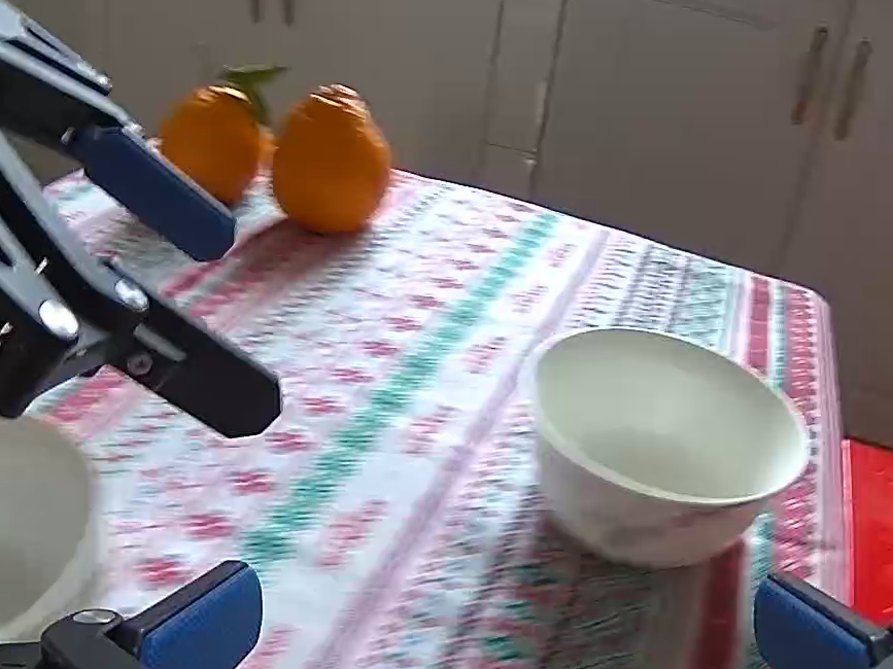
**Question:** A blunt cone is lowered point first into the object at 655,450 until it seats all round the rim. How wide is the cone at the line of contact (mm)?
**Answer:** 103 mm.

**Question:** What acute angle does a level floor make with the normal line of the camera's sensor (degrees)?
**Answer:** 31 degrees.

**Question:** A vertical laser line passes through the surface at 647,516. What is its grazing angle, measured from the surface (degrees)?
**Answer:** 16 degrees.

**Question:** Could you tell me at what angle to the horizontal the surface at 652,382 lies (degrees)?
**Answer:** 55 degrees.

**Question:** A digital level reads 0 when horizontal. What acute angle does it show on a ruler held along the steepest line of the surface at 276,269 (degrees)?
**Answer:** 0 degrees.

